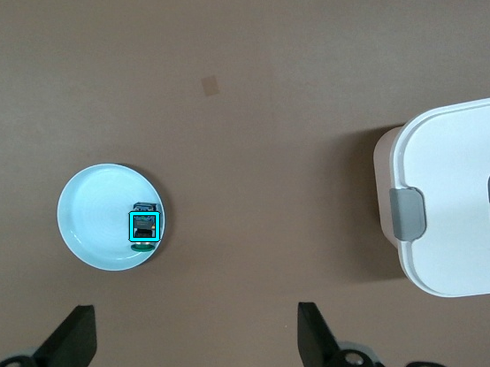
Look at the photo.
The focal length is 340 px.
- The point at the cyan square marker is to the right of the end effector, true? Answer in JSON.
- {"result": false}
